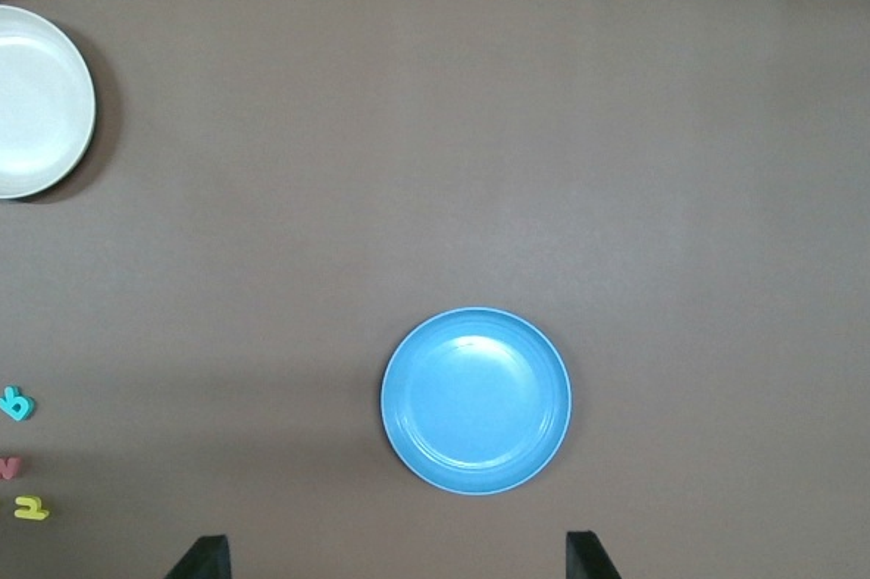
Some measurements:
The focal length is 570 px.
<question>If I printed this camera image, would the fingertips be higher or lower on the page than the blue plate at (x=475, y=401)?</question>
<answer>lower</answer>
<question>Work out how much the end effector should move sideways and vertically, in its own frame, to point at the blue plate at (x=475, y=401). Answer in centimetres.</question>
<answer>right 5.5 centimetres, then down 6.5 centimetres</answer>
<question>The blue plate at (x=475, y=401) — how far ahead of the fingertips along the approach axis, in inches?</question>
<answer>17.3 inches</answer>
